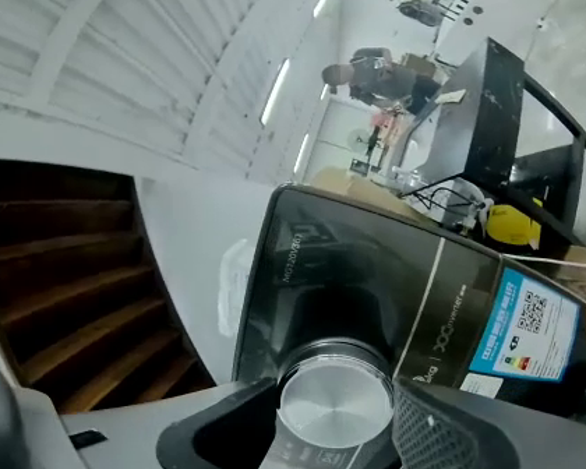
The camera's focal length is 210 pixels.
distance from camera to the point at (364, 281) (cm) ... 10.4
camera-to-point at (244, 126) distance (cm) ... 333.6
deeper of the point at (382, 157) and the point at (469, 366) ... point at (382, 157)
the point at (302, 327) distance to camera (cm) ... 9.7
which nearer the point at (239, 231) vs the point at (500, 327) ... point at (500, 327)
